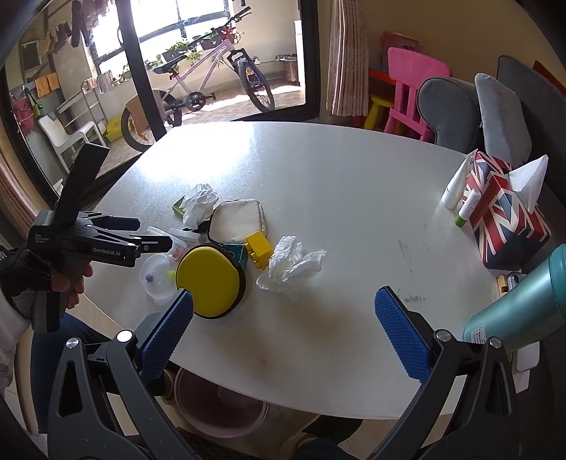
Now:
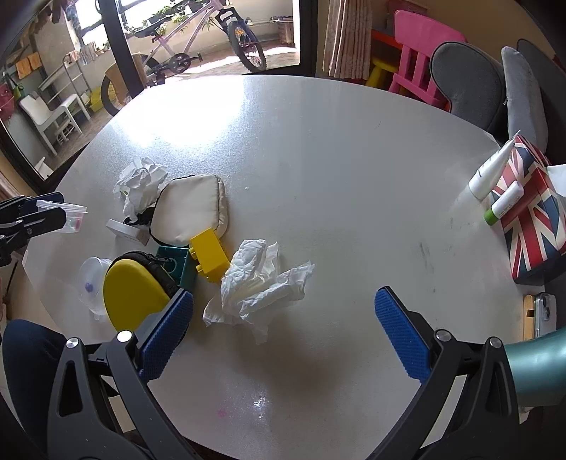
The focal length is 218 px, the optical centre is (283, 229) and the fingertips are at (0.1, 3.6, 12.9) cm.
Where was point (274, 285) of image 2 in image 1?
[303, 261]
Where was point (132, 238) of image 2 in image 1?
[193, 241]
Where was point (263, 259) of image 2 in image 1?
[294, 248]
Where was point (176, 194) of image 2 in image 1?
[227, 211]
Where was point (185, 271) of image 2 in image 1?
[241, 258]
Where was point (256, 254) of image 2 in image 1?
[291, 244]
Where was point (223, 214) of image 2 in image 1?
[263, 225]
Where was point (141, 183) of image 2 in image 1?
[207, 201]
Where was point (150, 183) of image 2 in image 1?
[209, 202]
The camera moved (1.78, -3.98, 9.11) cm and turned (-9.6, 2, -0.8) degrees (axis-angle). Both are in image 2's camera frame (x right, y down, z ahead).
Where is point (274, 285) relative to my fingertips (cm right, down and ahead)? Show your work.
Match in image 1: (303, 261)
Lens distortion: small
Without the rotation = (303, 261) rotated by (9.6, -2, 0.8) degrees = (295, 224)
Disparity in y = 224 - 285 = -61 px
Pixels from centre = 224 - 229 = -5 px
Depth = (focal length * move down - pixels from centre * move ahead) / disparity = (218 * (-3.98) - (-5) * 9.11) / (-61) = (-867.64 - (-45.55)) / (-61) = -822.09 / (-61) = 13.5 cm
Right of the camera = (x - centre x) * depth / focal length = (274 - 283) * 13.5 / 218 = -0.6 cm
Down from the camera = (y - centre y) * depth / focal length = (285 - 229) * 13.5 / 218 = 3.5 cm
From the fingertips = (right, down, depth) - fingertips = (-0.6, 3.5, 13.5) - (0.1, 3.6, 12.9) = (-0.7, -0.1, 0.6) cm
Between the fingers? maybe
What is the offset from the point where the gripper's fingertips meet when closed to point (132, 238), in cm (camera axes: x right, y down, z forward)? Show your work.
Match in image 1: (193, 241)
Lens distortion: too large to triangulate
Depth: about 17.7 cm
Right of the camera: about -14.8 cm
Down from the camera: about 0.9 cm
From the fingertips = (right, down, depth) - fingertips = (-14.8, 0.9, 17.7) - (0.1, 3.6, 12.9) = (-14.9, -2.7, 4.8) cm
Between the fingers? no
